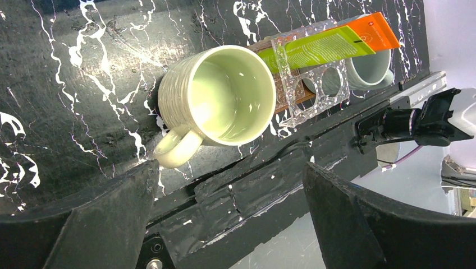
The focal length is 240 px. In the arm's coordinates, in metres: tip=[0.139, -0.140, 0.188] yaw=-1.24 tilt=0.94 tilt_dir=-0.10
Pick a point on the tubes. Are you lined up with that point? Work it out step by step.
Tubes: at (323, 47)
Where the gripper would land, going straight down: (190, 153)
Gap right in the image ≈ 0.110 m
Gap up in the image ≈ 0.095 m
Image right, in the arm's axes = (cos(yaw), sin(yaw)) = (cos(-1.24), sin(-1.24)) = (0.325, -0.946)
Image up, in the arm's axes = (-sin(yaw), cos(yaw)) = (0.946, 0.325)
Move = gap right × image right + gap up × image up = 0.110 × (0.325, -0.946) + 0.095 × (0.946, 0.325) = (0.126, -0.073) m
Goal = tip + move = (0.139, -0.140) + (0.126, -0.073) = (0.265, -0.213) m
Distance to move = √(0.126² + (-0.073)²) = 0.146 m
Lined up (within 0.02 m)? 0.146 ≥ 0.02, so no
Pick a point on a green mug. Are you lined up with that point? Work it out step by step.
Green mug: at (225, 92)
Where the gripper would land, going straight down: (190, 153)
Gap right in the image ≈ 0.068 m
Gap up in the image ≈ 0.063 m
Image right, in the arm's axes = (cos(yaw), sin(yaw)) = (cos(-1.24), sin(-1.24)) = (0.325, -0.946)
Image up, in the arm's axes = (-sin(yaw), cos(yaw)) = (0.946, 0.325)
Move = gap right × image right + gap up × image up = 0.068 × (0.325, -0.946) + 0.063 × (0.946, 0.325) = (0.082, -0.044) m
Goal = tip + move = (0.139, -0.140) + (0.082, -0.044) = (0.221, -0.184) m
Distance to move = √(0.082² + (-0.044)²) = 0.093 m
Lined up (within 0.02 m)? 0.093 ≥ 0.02, so no
